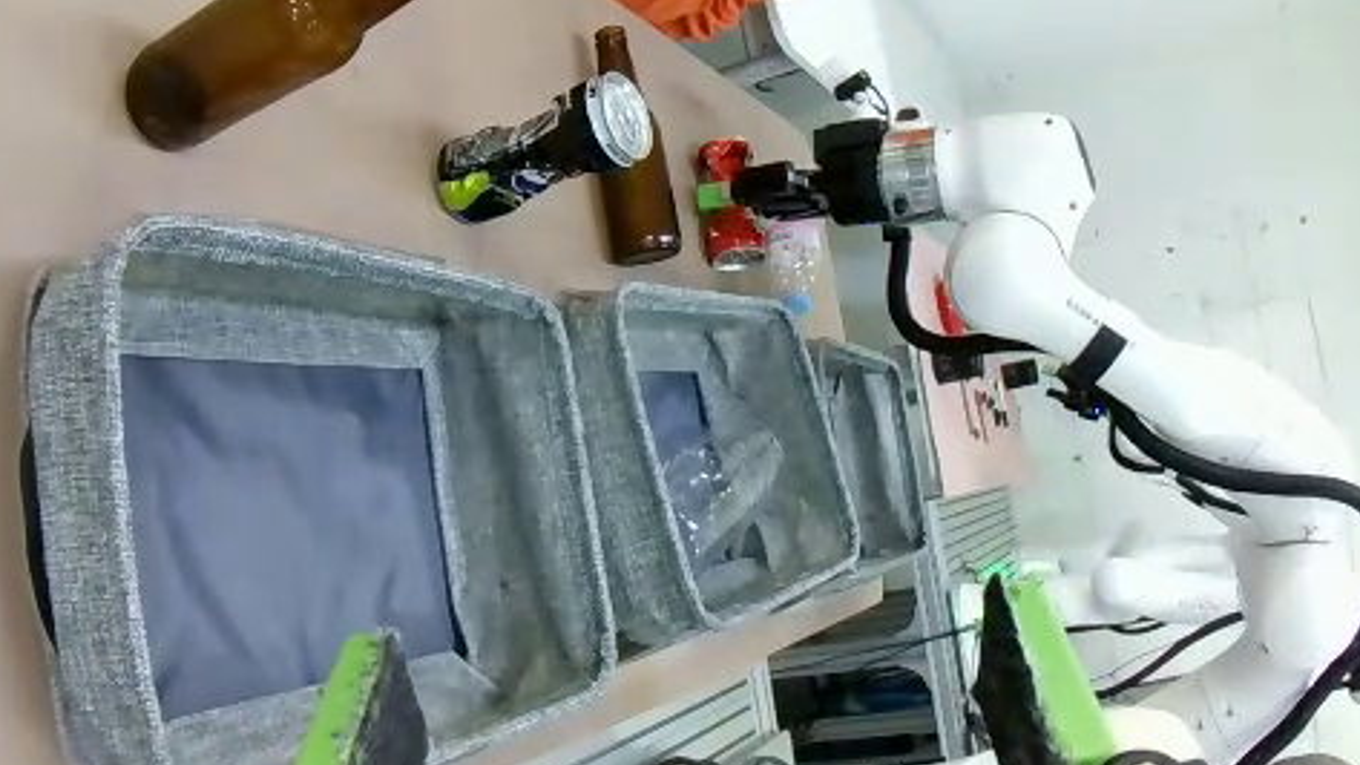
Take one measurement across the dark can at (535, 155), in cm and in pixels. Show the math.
Real span ~ 13.8 cm
Edge pixels: (440, 198), (645, 106)
Apparent span = sqrt((645 - 440)**2 + (198 - 106)**2) = 225 px
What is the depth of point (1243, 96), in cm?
309.7
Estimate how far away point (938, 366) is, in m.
2.161
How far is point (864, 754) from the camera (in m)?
2.447
